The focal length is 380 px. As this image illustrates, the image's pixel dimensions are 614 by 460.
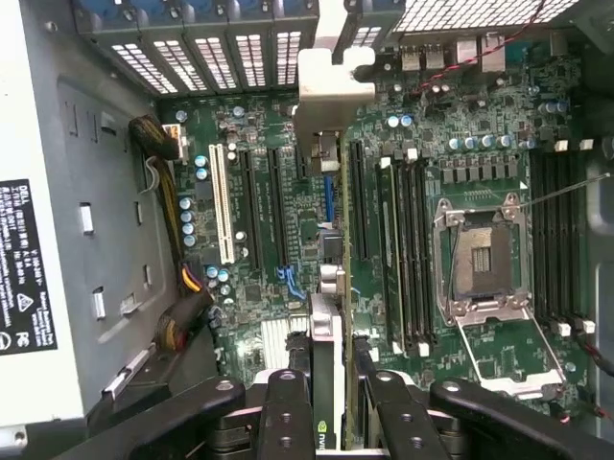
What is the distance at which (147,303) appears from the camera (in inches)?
8.77

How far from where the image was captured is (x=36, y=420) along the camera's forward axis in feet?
0.471

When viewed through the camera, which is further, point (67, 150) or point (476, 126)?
point (476, 126)

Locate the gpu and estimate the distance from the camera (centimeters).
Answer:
(329, 316), 13.9 centimeters

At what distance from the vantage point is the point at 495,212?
0.973 ft

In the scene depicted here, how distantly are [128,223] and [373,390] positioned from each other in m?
0.167

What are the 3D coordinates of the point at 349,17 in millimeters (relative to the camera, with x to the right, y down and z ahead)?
(21, -102, 176)

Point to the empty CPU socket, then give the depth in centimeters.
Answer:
[484,254], 30.0 centimeters

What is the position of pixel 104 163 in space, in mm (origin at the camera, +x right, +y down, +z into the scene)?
(-99, -35, 185)

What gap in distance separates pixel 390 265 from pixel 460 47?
0.531ft

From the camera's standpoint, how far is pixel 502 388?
259 mm

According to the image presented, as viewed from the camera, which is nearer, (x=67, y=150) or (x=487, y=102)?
(x=67, y=150)

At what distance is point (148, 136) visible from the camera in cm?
21.1

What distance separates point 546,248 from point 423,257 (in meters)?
0.102

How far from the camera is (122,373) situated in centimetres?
17.9

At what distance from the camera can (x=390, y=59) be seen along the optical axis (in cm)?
27.4

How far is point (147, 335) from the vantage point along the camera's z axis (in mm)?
216

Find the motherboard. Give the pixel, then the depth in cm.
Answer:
(452, 115), 29.0 cm

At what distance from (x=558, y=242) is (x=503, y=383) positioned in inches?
4.90

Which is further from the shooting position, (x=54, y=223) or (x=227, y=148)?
(x=227, y=148)
